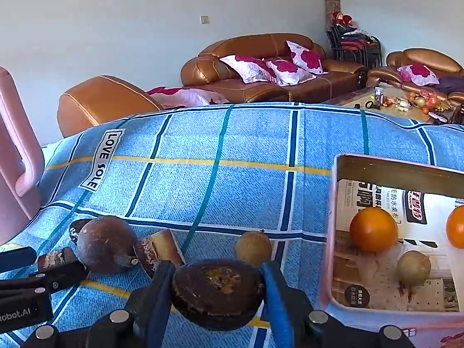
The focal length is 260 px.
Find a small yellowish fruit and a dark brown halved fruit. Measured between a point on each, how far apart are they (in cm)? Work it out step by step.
Small yellowish fruit: pixel (253, 247), depth ~ 17.7 cm
Dark brown halved fruit: pixel (217, 295), depth ~ 9.9 cm
Offset across the image ~ 2.7 cm
Depth offset = 17.7 - 9.9 = 7.8 cm
Distance = sqrt(offset across the image**2 + depth offset**2) = sqrt(2.7**2 + 7.8**2) = 8.3 cm
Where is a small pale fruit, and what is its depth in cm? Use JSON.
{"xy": [413, 267], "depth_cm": 12.9}
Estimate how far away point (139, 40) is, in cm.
192.4
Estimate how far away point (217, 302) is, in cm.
9.7
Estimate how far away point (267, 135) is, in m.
0.26
